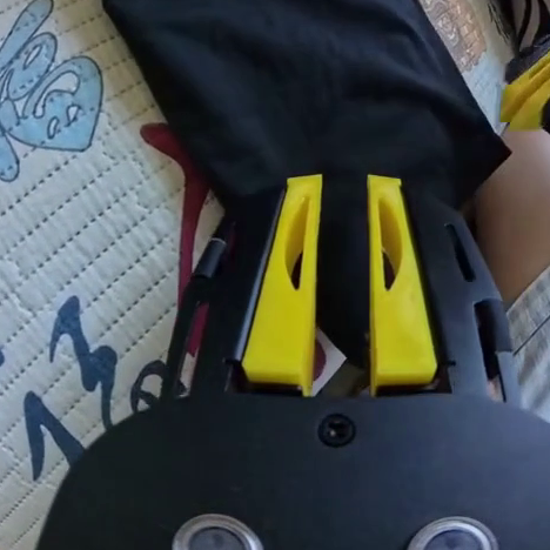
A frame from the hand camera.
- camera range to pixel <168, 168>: 163 mm.
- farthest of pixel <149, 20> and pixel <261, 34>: Pixel <261, 34>.
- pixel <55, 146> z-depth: 133 mm.
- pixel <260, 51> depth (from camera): 151 mm.
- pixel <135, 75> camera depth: 144 mm.
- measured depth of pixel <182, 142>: 161 mm.
